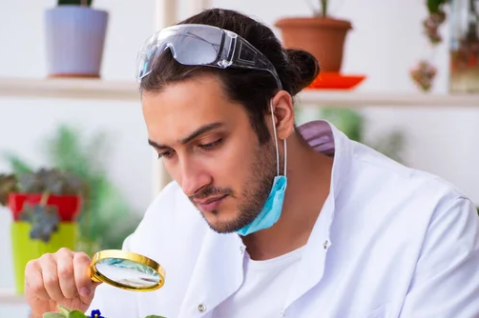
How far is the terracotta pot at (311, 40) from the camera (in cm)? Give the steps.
Opposite edges: (274, 25), (351, 25)
Physical span ≈ 21.5 cm
Span in the image = 351 − 274 = 77 px
Focal length ≈ 870 px
Depth = focal length × physical span / span in the image = 870 × 21.5 / 77 = 242.9 cm
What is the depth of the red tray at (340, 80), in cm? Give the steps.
Opposite edges: (306, 88), (366, 76)
Physical span ≈ 16.9 cm
Span in the image = √((366 − 306)² + (88 − 76)²) = 61 px
Depth = focal length × physical span / span in the image = 870 × 16.9 / 61 = 241.0 cm
